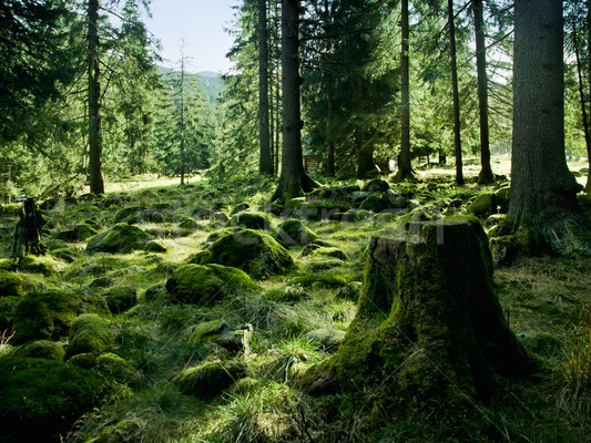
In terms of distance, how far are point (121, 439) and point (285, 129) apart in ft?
35.0

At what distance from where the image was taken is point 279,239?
758cm

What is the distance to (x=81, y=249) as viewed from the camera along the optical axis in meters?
7.58

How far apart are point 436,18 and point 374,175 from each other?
24.9ft

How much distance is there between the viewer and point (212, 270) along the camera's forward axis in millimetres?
4788

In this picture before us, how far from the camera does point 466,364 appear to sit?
6.86 feet

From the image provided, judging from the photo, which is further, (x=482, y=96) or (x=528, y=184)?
(x=482, y=96)

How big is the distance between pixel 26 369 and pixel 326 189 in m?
9.91

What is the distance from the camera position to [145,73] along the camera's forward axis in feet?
54.6

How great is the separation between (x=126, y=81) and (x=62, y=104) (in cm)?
289

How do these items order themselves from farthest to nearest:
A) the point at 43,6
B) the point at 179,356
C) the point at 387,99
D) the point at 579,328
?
the point at 387,99 > the point at 43,6 > the point at 179,356 > the point at 579,328

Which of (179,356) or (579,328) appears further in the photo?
(179,356)

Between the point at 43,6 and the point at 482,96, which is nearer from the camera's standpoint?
the point at 43,6

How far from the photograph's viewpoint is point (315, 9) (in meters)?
14.9

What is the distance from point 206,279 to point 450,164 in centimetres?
2505

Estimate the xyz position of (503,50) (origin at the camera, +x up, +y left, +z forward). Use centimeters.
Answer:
(708, -861, 1553)

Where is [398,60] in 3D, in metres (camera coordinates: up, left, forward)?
(7.36, -4.70, 17.06)

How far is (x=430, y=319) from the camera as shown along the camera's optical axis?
2.17 m

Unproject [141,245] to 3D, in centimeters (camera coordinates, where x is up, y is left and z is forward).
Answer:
(-49, 317, 760)

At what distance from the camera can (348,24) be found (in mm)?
15657

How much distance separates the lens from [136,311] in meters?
4.30

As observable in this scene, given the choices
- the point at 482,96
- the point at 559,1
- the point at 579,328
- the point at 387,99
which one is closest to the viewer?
the point at 579,328

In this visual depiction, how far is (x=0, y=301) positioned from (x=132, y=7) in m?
16.1
